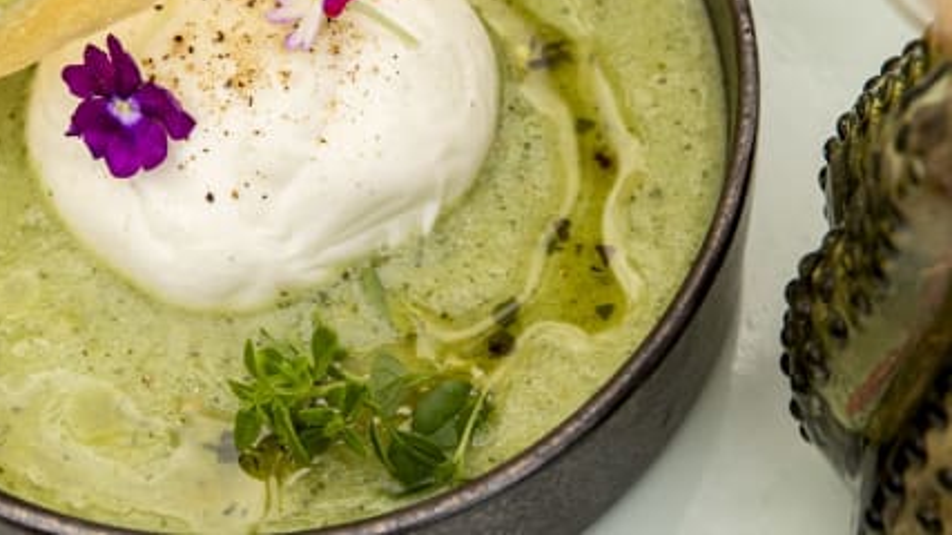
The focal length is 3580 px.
Find the depth of the small pink flower at (317, 1). Use centimetres. Answer: 59.0 centimetres
What is the distance between the camera and the green herb garnish, in centimetres? Answer: 55.9 centimetres
How far from the camera would you say the purple flower at (123, 110) is, in centimetres? Answer: 57.5 centimetres
Between the green herb garnish at (351, 413) and the white cheese ball at (282, 130), what's the distance, in centimetres? Answer: 5.0 centimetres
